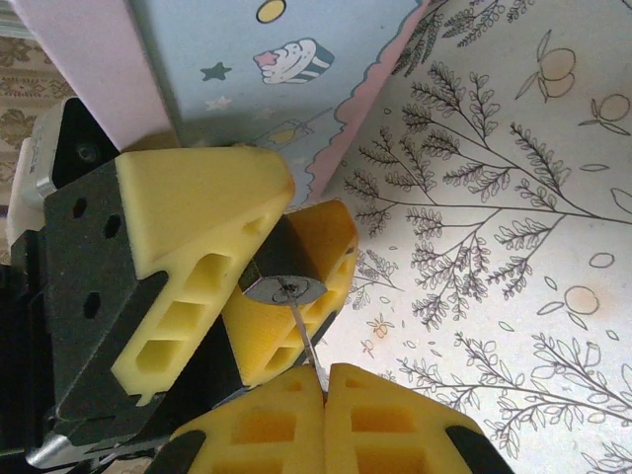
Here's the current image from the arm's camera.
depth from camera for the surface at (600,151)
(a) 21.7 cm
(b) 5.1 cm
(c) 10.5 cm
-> (c) 10.5 cm
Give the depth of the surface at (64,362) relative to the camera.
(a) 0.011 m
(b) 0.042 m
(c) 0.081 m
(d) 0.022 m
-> (c) 0.081 m
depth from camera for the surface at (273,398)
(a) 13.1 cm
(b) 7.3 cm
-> (b) 7.3 cm
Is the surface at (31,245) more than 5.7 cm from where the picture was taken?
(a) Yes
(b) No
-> (a) Yes
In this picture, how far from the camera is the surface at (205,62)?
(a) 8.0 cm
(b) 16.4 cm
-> (a) 8.0 cm
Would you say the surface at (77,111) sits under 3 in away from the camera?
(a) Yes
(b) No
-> (b) No
